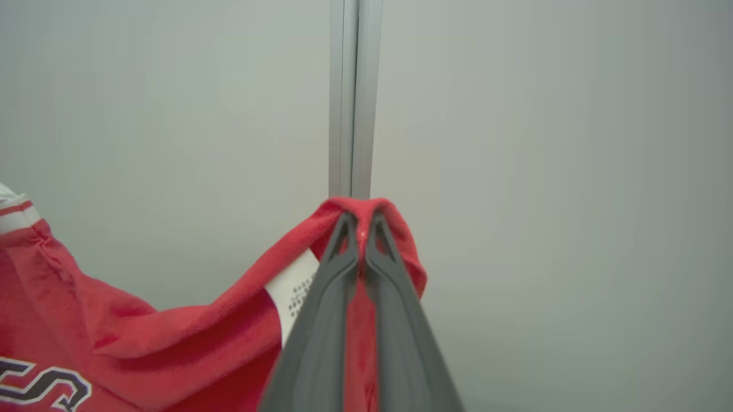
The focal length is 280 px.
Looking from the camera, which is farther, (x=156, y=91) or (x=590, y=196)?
(x=156, y=91)

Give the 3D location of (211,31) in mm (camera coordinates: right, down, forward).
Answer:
(-229, -258, 400)

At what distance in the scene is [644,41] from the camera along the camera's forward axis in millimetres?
315

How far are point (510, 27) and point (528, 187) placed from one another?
0.684 ft

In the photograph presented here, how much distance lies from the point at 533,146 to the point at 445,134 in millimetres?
119

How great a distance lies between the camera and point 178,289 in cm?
58.5

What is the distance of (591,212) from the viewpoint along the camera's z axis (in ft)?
1.282

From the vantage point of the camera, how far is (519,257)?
0.432m

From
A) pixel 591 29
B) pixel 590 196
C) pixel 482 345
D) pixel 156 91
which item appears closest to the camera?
pixel 591 29

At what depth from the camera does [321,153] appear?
43.4 cm

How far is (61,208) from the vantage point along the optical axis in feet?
1.876

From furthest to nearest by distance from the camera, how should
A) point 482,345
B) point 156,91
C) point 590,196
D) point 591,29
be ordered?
point 482,345 → point 156,91 → point 590,196 → point 591,29

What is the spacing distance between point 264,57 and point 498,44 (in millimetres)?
320

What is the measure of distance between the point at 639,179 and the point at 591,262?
0.439ft

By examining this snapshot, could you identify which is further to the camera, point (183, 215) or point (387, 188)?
point (183, 215)

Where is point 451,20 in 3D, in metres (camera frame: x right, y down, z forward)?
(0.106, -0.234, 0.345)

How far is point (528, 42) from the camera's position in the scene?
0.338 metres

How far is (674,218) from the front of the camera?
1.219 feet

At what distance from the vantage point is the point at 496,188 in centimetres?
40.3

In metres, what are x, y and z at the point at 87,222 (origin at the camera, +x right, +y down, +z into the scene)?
(-0.598, 0.035, 0.570)

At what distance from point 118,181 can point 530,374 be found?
2.805 ft

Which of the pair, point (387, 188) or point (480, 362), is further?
point (480, 362)

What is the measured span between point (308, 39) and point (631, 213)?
0.514 m
